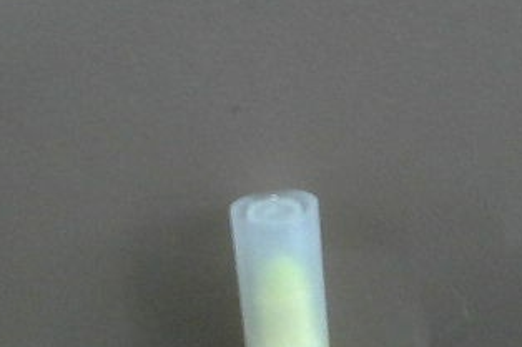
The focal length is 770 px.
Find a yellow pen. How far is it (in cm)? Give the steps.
Pixel: (275, 226)
Opposite edges: (246, 343), (326, 336)
Span in pixels = √((326 − 246)² + (343 − 336)²) = 80 px
Physical span ≈ 1.5 cm
Depth = focal length × physical span ÷ span in pixels = 770 × 1.5 ÷ 80 = 14.4 cm
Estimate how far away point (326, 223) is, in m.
0.147
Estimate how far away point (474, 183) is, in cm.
14.6
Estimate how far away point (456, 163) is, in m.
0.145
